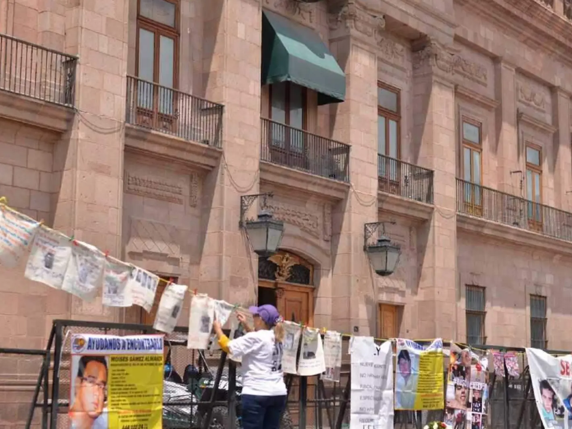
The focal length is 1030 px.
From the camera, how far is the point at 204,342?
35.9 feet

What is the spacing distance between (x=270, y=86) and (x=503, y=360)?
8.07 meters

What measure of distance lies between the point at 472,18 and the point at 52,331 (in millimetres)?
20079

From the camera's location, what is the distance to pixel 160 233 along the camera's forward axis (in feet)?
58.0

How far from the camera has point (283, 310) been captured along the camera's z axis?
2050 cm

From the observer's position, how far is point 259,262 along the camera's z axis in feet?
65.5

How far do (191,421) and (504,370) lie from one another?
19.7 ft

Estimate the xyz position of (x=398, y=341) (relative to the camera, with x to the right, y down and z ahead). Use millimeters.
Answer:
(1476, 1666, 13546)

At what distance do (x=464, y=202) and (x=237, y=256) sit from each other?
9.30m

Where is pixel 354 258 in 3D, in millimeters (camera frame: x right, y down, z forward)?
(1431, 905, 21415)

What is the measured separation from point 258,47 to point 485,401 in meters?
8.29

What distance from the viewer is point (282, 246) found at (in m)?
20.3

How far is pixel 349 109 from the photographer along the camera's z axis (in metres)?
21.9

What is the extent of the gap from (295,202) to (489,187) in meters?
8.88

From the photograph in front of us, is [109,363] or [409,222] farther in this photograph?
[409,222]

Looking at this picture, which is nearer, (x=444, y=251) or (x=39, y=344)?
(x=39, y=344)

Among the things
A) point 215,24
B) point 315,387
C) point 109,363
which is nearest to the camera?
point 109,363

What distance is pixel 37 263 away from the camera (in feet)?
33.1

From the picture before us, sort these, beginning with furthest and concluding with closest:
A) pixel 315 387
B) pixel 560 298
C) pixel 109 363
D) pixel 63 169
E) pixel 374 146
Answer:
pixel 560 298, pixel 374 146, pixel 63 169, pixel 315 387, pixel 109 363

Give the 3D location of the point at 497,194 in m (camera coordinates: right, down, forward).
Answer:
(5.60, -0.54, 27.28)

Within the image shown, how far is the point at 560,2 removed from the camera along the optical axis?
1232 inches

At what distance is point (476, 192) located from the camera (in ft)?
87.5

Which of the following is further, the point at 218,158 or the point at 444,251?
the point at 444,251
